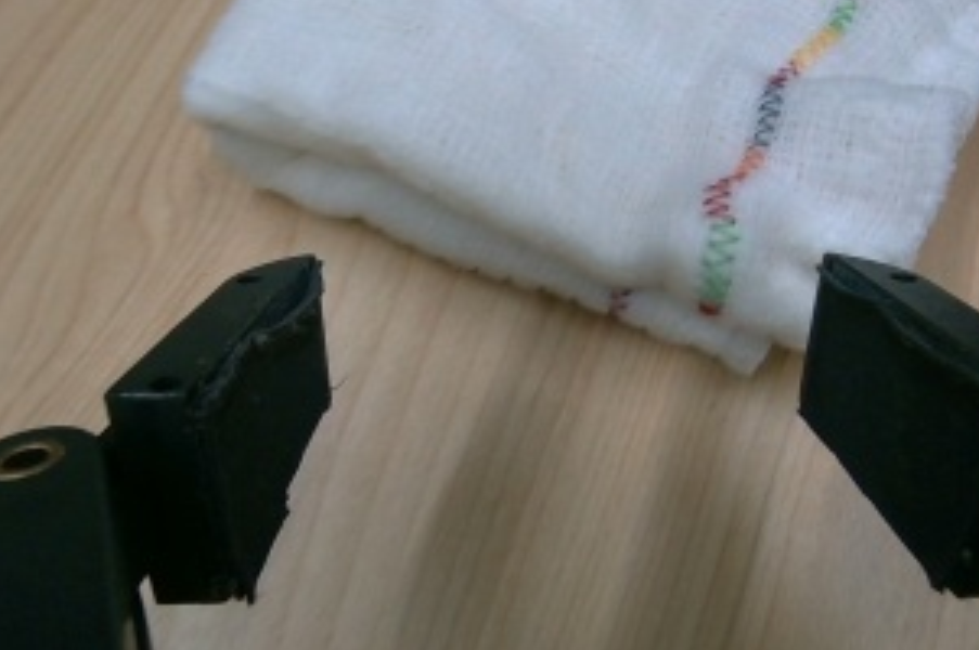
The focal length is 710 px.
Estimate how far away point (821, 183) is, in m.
0.115
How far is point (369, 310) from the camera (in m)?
0.141
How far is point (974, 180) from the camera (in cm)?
14.2
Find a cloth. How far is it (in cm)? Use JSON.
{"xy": [632, 115], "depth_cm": 12.2}
